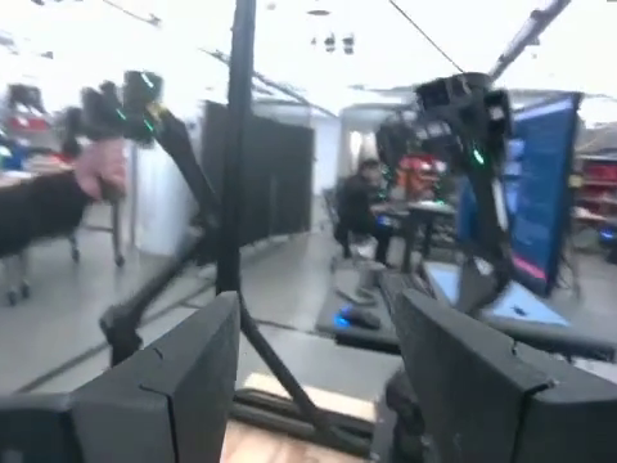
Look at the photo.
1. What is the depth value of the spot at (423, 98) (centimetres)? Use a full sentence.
The spot at (423, 98) sits 61 cm from the camera.
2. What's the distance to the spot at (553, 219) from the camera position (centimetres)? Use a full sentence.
In camera coordinates, the spot at (553, 219) has a depth of 90 cm.
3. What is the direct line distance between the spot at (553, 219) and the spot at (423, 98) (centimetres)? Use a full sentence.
A straight line from the spot at (553, 219) to the spot at (423, 98) would be 48 cm long.
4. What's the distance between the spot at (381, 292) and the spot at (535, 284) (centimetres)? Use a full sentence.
The distance separating the spot at (381, 292) and the spot at (535, 284) is roughly 52 cm.
